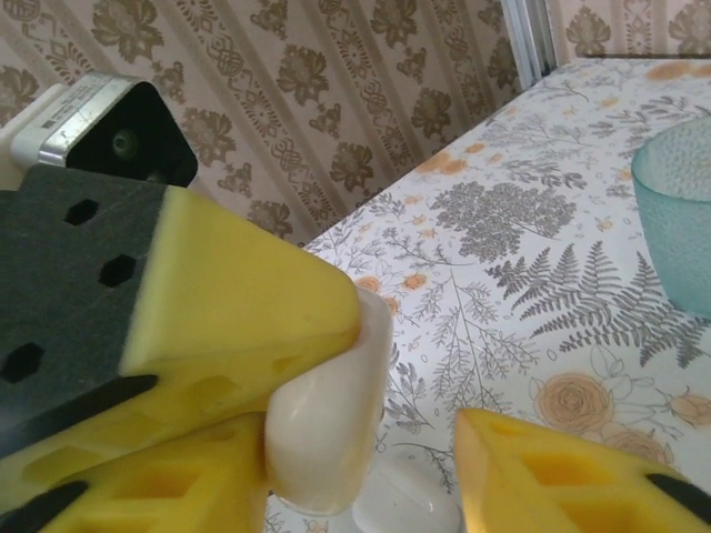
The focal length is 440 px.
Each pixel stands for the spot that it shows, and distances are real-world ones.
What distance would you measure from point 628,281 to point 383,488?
0.21m

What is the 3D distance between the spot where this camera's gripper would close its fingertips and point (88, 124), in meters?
0.11

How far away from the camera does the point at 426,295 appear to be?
38.0 centimetres

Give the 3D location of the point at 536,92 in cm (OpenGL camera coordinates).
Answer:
(23.2, 22.7, -56.4)

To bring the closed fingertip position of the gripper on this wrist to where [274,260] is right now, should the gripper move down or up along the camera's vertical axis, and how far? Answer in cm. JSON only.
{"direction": "up", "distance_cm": 3.7}

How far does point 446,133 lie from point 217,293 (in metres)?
0.64

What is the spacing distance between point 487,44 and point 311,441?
26.71 inches

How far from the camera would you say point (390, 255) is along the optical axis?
0.45 meters

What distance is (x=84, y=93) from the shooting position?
0.417ft

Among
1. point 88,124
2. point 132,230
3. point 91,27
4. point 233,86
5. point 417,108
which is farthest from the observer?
point 417,108

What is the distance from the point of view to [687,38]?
47.1 cm

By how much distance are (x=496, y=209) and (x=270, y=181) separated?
30.0cm

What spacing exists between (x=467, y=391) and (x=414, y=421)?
41mm

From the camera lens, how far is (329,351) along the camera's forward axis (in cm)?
7.6

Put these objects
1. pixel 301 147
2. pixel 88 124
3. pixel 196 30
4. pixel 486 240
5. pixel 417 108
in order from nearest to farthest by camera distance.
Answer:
pixel 88 124 → pixel 486 240 → pixel 196 30 → pixel 301 147 → pixel 417 108

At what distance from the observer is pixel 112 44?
0.45 metres

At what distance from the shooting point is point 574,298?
30.8 centimetres

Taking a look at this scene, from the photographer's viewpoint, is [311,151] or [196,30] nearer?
[196,30]

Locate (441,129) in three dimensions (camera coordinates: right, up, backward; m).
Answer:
(0.124, 0.205, -0.648)

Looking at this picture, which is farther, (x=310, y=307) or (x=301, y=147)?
(x=301, y=147)

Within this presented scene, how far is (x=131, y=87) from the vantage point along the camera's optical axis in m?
0.13

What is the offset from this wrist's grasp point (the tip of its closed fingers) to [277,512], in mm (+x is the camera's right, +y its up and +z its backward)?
(-56, -131, -198)

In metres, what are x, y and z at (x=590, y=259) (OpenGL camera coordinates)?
(0.176, 0.005, -0.327)

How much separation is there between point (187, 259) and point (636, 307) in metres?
0.30

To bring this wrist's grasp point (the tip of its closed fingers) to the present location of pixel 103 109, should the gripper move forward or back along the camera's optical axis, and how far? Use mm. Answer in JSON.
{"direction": "forward", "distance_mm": 28}

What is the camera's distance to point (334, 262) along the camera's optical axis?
48.3 cm

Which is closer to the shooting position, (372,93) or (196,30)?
(196,30)
